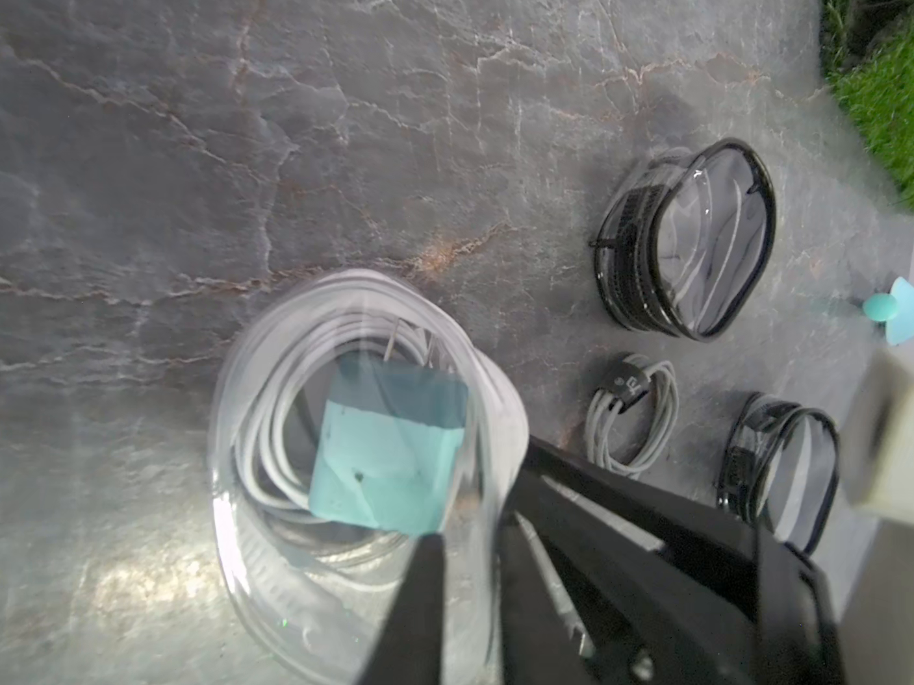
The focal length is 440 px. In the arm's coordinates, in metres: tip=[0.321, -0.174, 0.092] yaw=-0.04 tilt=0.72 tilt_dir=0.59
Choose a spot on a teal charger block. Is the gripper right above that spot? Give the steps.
Teal charger block: pixel (405, 488)
Going straight down, the gripper lands at: (402, 507)
Gap right in the image ≈ 0.002 m
Gap up in the image ≈ 0.004 m
Image right, in the arm's axes = (cos(yaw), sin(yaw)) = (cos(-0.04), sin(-0.04)) = (0.999, -0.040)
Image up, in the arm's axes = (-sin(yaw), cos(yaw)) = (0.040, 0.999)
Move = gap right × image right + gap up × image up = 0.002 × (0.999, -0.040) + 0.004 × (0.040, 0.999) = (0.002, 0.004) m
Target = tip + move = (0.321, -0.174) + (0.002, 0.004) = (0.323, -0.170) m
Length of the move = √(0.002² + 0.004²) = 0.004 m
Lined up (within 0.02 m)? 0.004 < 0.02, so yes
